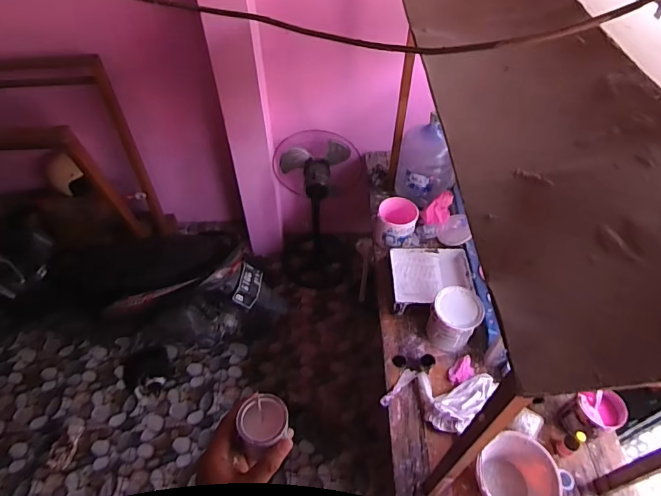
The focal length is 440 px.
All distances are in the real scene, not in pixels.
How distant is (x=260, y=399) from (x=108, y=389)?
242.9cm

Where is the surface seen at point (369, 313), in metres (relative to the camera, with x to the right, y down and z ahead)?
(0.241, 0.408, 2.727)

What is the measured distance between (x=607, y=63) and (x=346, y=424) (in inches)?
82.55

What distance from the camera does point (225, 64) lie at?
6.587 ft

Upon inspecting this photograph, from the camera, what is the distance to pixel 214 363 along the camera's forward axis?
2.56 metres

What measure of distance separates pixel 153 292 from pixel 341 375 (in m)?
1.11

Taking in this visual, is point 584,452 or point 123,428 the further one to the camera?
point 123,428

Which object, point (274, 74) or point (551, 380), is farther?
point (274, 74)

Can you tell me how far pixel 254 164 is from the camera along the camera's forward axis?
245.6cm

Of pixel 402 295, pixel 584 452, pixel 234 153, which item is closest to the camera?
pixel 584 452

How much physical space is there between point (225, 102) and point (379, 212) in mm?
944

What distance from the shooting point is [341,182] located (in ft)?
8.10

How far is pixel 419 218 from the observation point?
2.16 meters

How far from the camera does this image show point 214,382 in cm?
252.2

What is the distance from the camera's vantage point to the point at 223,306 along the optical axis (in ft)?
7.58

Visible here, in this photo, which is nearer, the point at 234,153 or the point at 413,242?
the point at 413,242

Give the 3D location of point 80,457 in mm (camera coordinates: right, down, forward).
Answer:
(-1293, 1082, 2256)

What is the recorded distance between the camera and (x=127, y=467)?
224.4 cm

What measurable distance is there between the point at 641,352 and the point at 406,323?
4.260ft

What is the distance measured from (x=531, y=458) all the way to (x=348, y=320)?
147.9 centimetres

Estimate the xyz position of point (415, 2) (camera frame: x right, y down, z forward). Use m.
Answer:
(0.263, -0.757, 1.348)

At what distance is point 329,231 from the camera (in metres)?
2.54

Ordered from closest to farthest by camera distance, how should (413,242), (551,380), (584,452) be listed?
(551,380)
(584,452)
(413,242)
